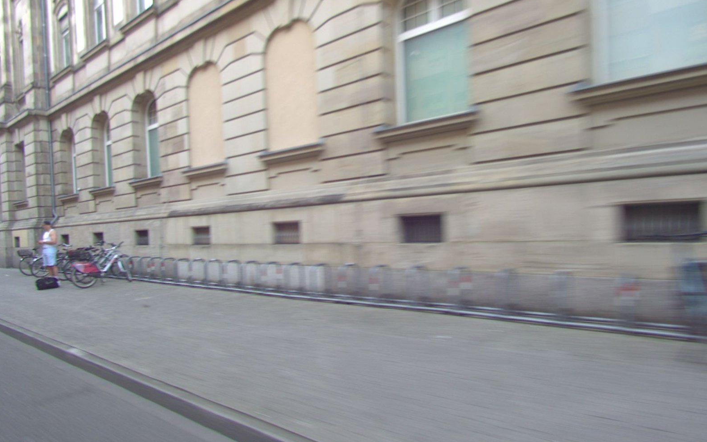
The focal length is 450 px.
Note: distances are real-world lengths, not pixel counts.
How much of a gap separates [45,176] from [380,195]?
1786cm

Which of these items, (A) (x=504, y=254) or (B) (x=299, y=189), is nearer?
(A) (x=504, y=254)

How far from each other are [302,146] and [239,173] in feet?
7.94

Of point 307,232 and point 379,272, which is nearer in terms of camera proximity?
point 379,272

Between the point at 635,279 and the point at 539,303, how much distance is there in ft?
4.07

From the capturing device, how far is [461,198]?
719cm

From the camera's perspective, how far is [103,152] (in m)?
17.0

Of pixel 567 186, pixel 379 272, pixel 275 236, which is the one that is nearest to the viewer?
pixel 567 186

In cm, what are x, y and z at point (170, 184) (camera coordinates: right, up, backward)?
(-545, 106, -1315)

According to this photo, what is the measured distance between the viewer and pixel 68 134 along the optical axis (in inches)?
741

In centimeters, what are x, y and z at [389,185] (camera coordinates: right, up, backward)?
(66, 62, -824)

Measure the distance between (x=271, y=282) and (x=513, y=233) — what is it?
5.30 m

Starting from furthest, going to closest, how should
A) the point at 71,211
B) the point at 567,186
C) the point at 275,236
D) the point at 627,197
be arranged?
the point at 71,211, the point at 275,236, the point at 567,186, the point at 627,197

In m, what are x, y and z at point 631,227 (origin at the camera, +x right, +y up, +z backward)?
(3.68, -0.09, -6.10)

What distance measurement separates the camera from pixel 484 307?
6.70 meters

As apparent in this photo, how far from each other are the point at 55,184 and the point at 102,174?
13.9ft

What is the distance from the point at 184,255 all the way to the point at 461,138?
8.36 meters

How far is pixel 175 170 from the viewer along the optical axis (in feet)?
42.7

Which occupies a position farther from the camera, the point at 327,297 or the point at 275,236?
the point at 275,236

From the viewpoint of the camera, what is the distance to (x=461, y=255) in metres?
7.15

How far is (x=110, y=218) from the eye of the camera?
1555 centimetres

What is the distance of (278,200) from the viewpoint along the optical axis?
1007 centimetres

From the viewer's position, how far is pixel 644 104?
19.6ft
